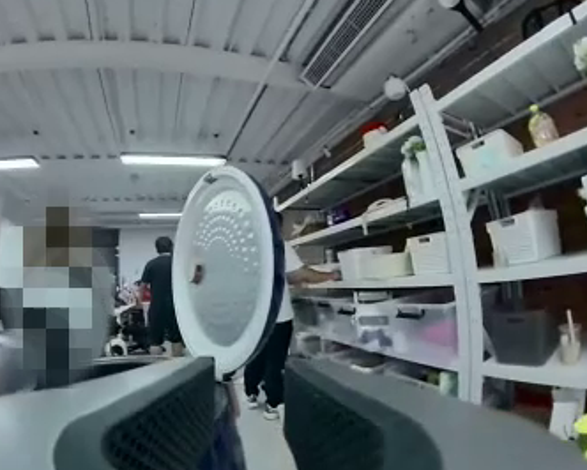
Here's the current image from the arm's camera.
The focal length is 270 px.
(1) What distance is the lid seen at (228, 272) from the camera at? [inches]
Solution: ~12.8 in
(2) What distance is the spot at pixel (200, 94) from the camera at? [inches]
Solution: ~88.7 in
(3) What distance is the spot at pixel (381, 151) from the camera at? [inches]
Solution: ~64.6 in
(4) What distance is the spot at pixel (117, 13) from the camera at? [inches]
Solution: ~47.5 in
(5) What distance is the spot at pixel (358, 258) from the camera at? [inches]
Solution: ~70.3 in
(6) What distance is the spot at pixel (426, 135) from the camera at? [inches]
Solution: ~50.3 in
